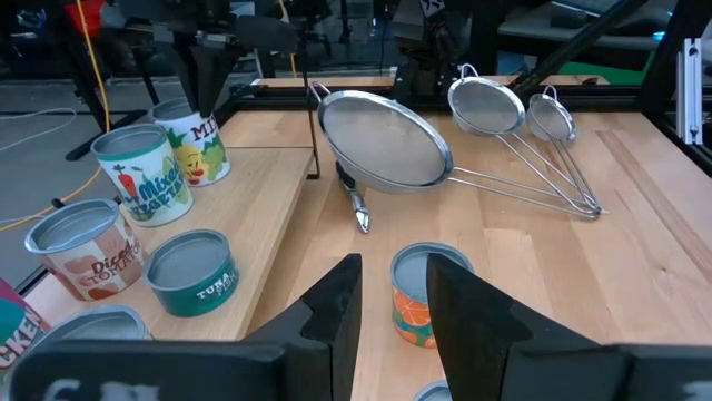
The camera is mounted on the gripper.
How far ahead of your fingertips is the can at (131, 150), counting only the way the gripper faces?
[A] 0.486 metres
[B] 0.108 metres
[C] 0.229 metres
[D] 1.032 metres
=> C
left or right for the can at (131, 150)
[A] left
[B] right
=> A
